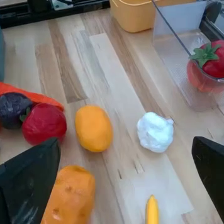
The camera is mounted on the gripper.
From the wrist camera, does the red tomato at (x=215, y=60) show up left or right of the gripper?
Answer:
right
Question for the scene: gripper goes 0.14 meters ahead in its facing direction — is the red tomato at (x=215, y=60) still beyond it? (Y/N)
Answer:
Y
